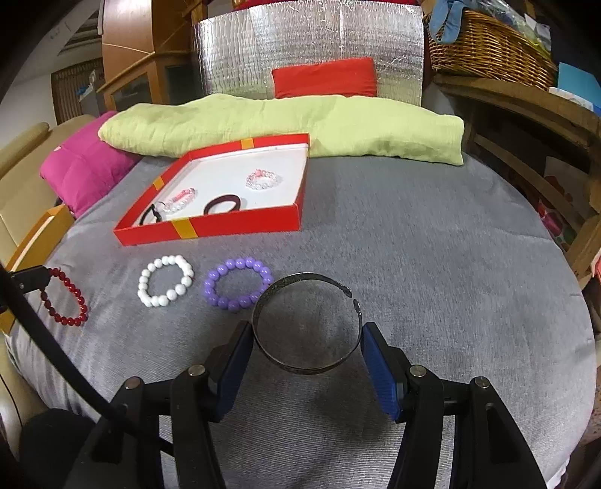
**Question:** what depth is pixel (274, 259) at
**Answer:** 205mm, roughly.

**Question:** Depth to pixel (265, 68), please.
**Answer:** 712mm, roughly.

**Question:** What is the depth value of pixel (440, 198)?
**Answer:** Around 276mm.

